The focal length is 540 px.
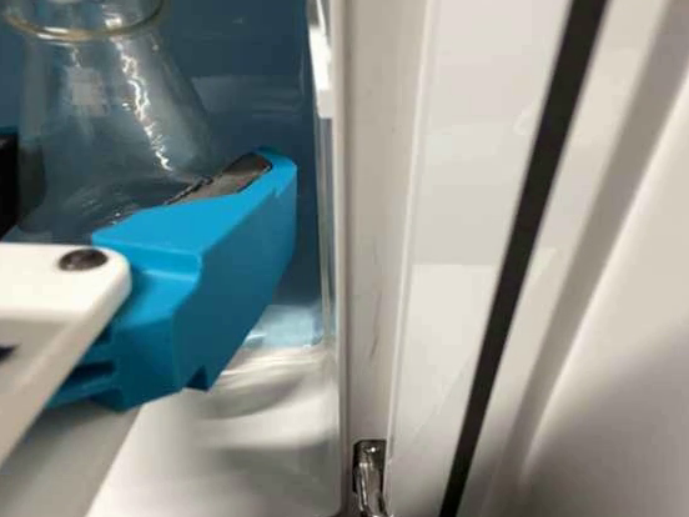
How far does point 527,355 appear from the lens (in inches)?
3.24

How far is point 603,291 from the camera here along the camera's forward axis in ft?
0.232

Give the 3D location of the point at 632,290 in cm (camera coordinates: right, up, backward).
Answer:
(3.5, -0.4, -6.7)

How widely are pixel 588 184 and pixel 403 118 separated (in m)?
0.041

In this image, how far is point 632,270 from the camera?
6.6 centimetres

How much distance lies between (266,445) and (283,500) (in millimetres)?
24

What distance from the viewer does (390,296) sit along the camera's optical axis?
125 millimetres

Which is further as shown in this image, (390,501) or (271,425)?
(271,425)

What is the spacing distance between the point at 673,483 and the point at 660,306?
0.024 metres

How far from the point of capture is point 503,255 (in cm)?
7.9

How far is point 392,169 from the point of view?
4.08 inches

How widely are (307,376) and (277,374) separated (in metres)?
0.014

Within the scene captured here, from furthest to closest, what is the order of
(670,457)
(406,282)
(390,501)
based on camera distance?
1. (390,501)
2. (406,282)
3. (670,457)

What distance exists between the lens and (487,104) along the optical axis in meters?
0.074

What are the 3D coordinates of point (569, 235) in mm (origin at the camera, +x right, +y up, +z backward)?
(28, 3, -67)

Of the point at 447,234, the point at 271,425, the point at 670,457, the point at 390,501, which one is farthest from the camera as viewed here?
the point at 271,425

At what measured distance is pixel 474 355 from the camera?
95 millimetres

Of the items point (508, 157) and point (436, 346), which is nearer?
point (508, 157)

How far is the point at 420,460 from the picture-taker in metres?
0.135

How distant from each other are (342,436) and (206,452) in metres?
0.082

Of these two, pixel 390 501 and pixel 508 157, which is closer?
pixel 508 157

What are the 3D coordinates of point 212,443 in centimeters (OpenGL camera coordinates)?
(-5.4, -7.6, -22.5)
